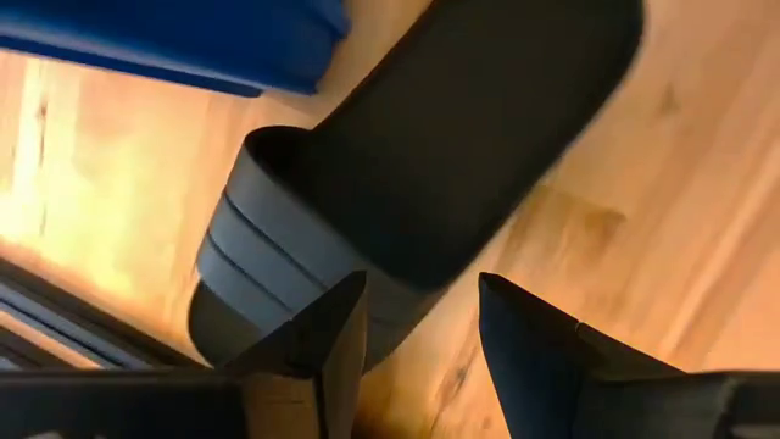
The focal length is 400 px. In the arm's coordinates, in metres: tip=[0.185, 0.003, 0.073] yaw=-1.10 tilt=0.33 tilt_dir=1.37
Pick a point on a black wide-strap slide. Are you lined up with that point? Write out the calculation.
Black wide-strap slide: pixel (383, 193)
Spot straight below the gripper: (458, 239)
Gap right in the image ≈ -0.034 m
Gap up in the image ≈ 0.021 m
Image right, in the arm's axes = (cos(yaw), sin(yaw)) = (cos(-1.10), sin(-1.10)) = (0.454, -0.891)
Image up, in the arm's axes = (-sin(yaw), cos(yaw)) = (0.891, 0.454)
Move = gap right · image right + gap up · image up = -0.034 · (0.454, -0.891) + 0.021 · (0.891, 0.454) = (0.003, 0.040) m
Goal = tip + move = (0.185, 0.003) + (0.003, 0.040) = (0.188, 0.043) m
Distance to move = √(0.003² + 0.040²) = 0.040 m
Lined up (within 0.02 m)? 0.040 ≥ 0.02, so no
